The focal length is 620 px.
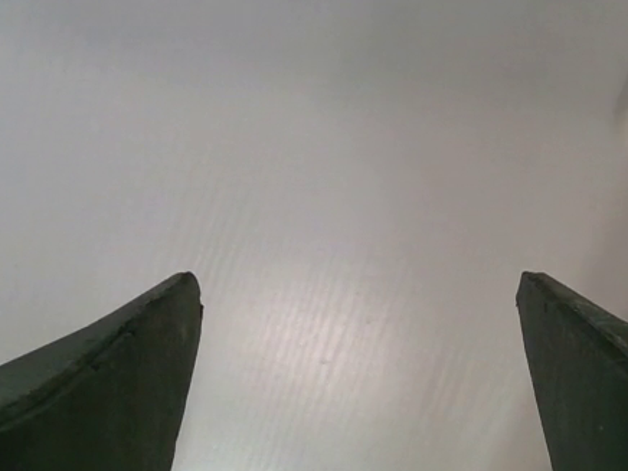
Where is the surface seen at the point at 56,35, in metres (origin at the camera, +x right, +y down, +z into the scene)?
(-0.089, -0.070, 0.221)

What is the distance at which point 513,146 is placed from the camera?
0.221 m

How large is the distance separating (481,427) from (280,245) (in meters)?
0.113

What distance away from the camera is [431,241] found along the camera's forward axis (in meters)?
0.233

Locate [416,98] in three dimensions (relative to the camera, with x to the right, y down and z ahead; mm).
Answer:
(37, -49, 218)

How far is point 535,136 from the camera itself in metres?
0.219

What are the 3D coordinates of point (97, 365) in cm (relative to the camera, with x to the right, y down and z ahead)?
(-3.2, 1.9, 9.5)

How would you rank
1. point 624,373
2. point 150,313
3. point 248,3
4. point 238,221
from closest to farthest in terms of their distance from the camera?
point 624,373, point 150,313, point 248,3, point 238,221

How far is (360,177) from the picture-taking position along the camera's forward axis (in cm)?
22.8

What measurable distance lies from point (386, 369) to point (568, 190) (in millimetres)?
100

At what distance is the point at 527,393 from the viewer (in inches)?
9.80

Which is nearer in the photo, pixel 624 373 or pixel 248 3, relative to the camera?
pixel 624 373

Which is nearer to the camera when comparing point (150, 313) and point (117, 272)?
point (150, 313)

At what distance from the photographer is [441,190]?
0.227m

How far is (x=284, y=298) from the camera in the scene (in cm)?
24.4

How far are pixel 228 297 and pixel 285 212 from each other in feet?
0.136

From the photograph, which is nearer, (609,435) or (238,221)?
(609,435)

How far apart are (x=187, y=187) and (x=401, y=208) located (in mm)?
80

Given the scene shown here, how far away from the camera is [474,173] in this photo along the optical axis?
0.737ft

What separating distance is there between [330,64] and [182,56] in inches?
2.05

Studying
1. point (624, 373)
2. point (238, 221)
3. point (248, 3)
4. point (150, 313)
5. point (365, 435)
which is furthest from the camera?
point (365, 435)

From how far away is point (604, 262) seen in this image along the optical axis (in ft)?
0.757

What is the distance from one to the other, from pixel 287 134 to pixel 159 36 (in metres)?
0.056
